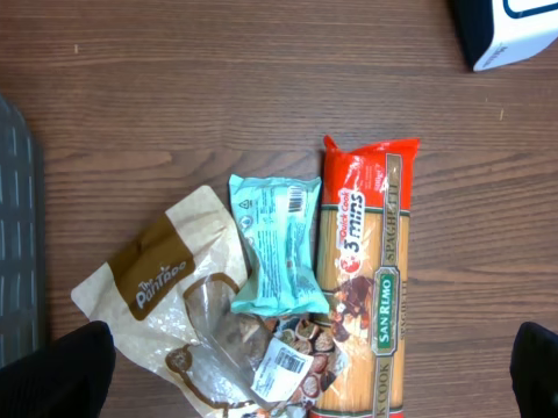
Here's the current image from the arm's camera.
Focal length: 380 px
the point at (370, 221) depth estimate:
13.0 in
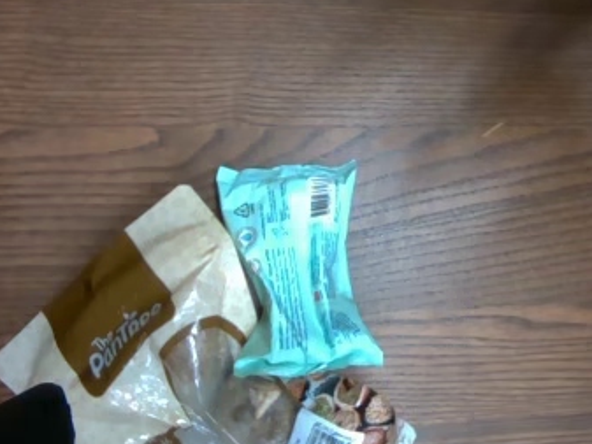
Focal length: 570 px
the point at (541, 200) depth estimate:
14.5 in
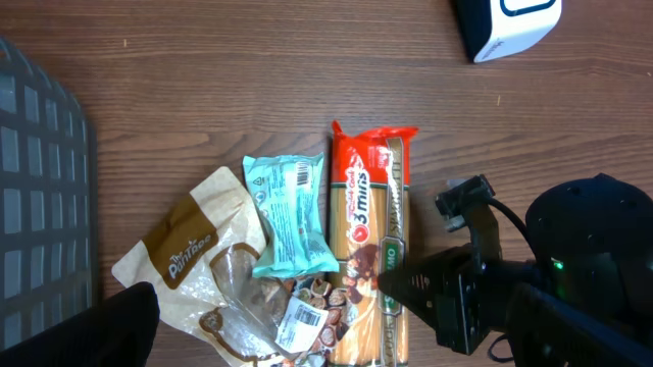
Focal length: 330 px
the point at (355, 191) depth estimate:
13.3 in
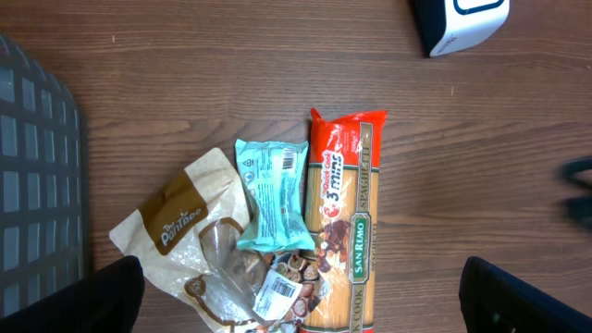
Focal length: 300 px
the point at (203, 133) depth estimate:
13.9 in
